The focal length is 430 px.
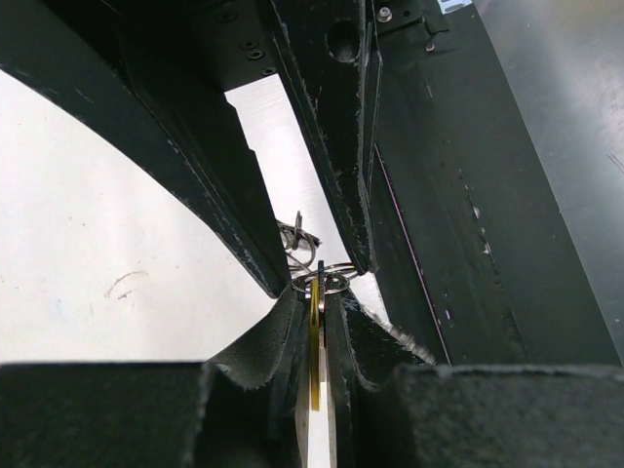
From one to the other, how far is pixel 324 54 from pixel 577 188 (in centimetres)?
33.5

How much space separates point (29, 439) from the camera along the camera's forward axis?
31mm

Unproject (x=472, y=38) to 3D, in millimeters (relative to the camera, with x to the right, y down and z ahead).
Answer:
(147, -179, 383)

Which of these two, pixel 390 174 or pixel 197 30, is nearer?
pixel 197 30

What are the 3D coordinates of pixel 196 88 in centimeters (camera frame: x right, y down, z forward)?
(-3.4, -4.3, 12.6)

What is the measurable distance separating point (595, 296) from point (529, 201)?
93 mm

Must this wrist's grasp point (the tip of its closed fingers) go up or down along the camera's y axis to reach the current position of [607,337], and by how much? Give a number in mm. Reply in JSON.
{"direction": "down", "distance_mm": 63}

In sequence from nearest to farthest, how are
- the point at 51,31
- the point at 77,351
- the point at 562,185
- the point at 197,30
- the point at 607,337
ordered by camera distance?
the point at 51,31
the point at 197,30
the point at 607,337
the point at 562,185
the point at 77,351

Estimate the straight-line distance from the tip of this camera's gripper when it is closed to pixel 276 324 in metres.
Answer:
0.050

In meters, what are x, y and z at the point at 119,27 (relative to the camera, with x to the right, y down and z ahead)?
(-0.042, -0.045, 0.093)

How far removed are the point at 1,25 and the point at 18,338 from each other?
0.428 metres

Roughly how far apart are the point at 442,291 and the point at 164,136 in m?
0.298

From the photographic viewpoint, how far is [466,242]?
35.9cm

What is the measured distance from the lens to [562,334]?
331 mm

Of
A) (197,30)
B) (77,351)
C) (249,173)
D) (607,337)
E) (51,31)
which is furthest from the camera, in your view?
(77,351)

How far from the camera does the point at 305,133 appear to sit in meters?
0.112

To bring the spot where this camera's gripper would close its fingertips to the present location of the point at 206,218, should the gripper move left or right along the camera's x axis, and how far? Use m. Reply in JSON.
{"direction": "left", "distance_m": 0.035}

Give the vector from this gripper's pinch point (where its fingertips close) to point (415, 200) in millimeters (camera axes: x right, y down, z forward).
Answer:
(88, -50, 224)

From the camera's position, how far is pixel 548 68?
0.367 metres

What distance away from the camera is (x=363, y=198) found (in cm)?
12.5

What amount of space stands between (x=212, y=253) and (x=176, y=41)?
0.958ft

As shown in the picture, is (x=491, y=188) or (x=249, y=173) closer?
(x=249, y=173)

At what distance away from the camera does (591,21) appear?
1.203 ft

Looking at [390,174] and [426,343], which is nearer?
[426,343]

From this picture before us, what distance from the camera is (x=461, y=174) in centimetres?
36.8

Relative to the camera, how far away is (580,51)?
14.35 inches

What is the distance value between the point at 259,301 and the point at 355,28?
0.312 m
